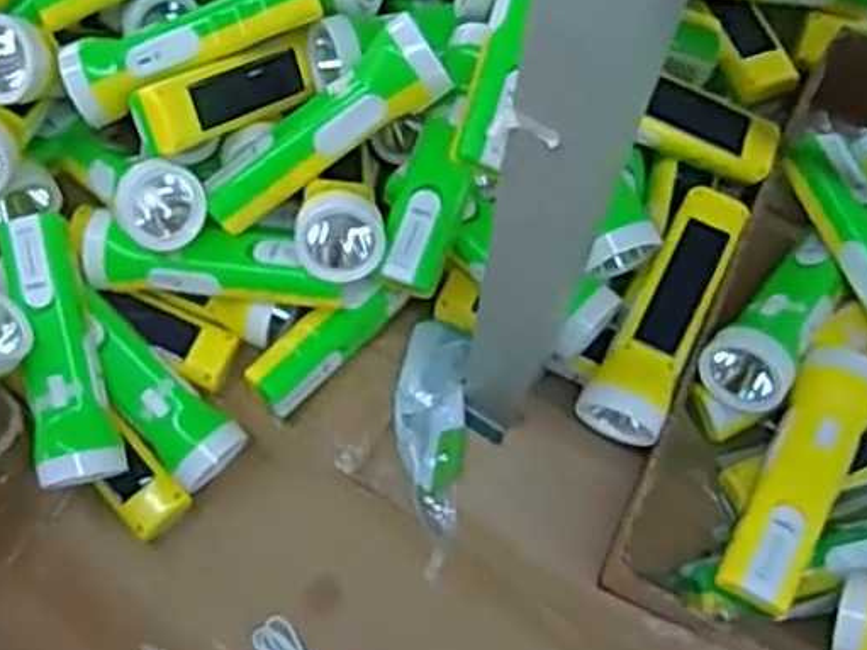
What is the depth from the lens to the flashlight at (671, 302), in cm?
67.0
